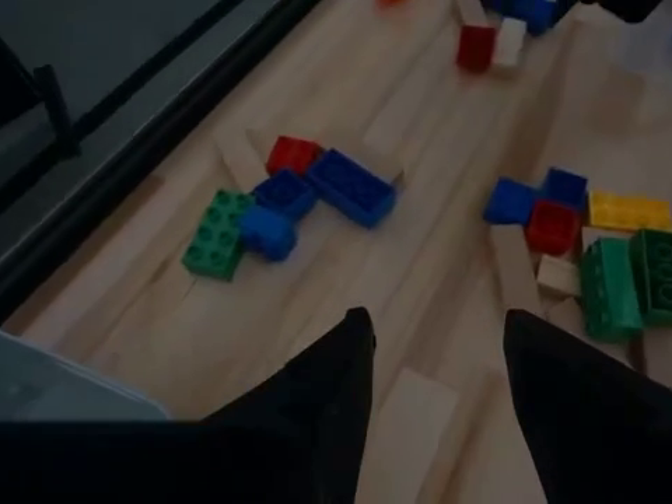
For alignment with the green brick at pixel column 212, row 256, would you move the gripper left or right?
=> left
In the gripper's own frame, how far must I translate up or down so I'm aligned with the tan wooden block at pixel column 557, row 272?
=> 0.066 meters down
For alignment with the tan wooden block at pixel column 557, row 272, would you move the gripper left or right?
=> right
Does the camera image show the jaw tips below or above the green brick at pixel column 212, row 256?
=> below
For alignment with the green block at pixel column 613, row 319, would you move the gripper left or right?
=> right
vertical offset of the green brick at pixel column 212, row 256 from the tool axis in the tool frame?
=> 0.051 meters down
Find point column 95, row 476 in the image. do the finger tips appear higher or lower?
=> higher
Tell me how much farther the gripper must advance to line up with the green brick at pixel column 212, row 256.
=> roughly 0.195 meters
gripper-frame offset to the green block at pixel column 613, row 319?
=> 0.118 meters right, 0.075 meters down and 0.150 meters forward
